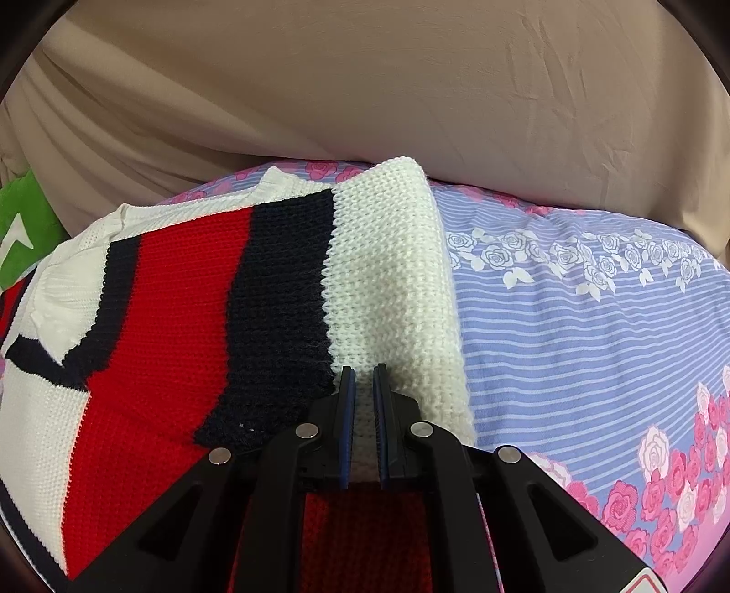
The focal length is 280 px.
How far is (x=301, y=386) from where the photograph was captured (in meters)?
0.113

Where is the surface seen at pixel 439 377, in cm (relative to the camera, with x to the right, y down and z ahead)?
(2.8, 2.7, 10.2)

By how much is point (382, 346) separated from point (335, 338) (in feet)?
0.072

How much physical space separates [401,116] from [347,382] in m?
0.187

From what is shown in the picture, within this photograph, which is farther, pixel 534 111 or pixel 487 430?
pixel 534 111

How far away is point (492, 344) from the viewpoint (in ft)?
0.388

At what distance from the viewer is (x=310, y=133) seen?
19.8 cm

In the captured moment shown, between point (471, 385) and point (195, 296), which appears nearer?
point (471, 385)

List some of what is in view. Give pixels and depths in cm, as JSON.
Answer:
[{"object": "rose-patterned pillow", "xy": [593, 328], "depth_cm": 11.5}, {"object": "small knitted sweater", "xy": [191, 292], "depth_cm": 13.8}]

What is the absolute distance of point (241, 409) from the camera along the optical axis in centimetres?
10.7

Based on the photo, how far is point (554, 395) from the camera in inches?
3.92

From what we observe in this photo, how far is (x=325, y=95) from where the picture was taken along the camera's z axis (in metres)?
0.163

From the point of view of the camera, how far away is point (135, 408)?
104 millimetres

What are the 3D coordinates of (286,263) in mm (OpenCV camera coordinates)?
(-40, -21, 139)

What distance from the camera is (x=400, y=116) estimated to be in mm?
174

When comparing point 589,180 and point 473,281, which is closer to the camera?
point 473,281

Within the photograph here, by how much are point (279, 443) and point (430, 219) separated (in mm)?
113

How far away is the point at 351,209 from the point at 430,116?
0.106 m
